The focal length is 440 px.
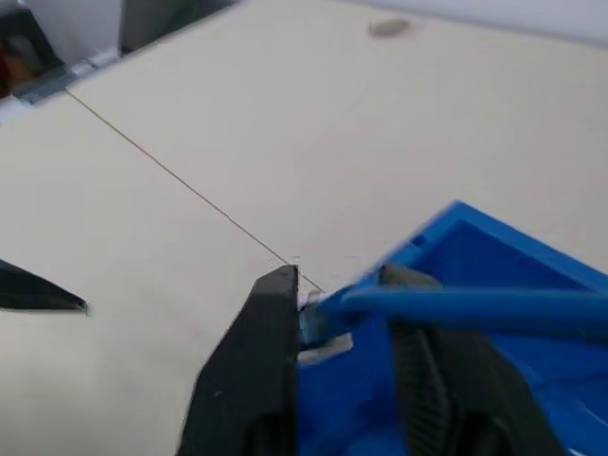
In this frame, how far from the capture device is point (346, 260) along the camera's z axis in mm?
322

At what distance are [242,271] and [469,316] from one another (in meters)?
0.28

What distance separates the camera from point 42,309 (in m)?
0.17

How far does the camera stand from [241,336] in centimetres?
7.0

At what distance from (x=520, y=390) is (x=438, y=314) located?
15mm

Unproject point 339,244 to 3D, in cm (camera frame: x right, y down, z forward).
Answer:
(2.7, 1.3, 33.6)

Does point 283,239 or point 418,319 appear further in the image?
point 283,239

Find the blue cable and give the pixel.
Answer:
[500, 308]

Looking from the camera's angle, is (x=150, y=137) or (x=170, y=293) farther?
(x=150, y=137)

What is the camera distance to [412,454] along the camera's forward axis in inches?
2.89

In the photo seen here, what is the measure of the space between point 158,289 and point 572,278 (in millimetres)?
270

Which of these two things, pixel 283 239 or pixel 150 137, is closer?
pixel 283 239

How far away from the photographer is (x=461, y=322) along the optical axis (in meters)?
0.07

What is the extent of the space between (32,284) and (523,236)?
0.668 ft

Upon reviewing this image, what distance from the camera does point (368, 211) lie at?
357 millimetres

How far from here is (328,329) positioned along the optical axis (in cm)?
8.7

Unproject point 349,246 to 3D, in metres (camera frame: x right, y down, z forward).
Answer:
(0.035, 0.015, 0.332)

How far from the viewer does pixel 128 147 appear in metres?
0.51
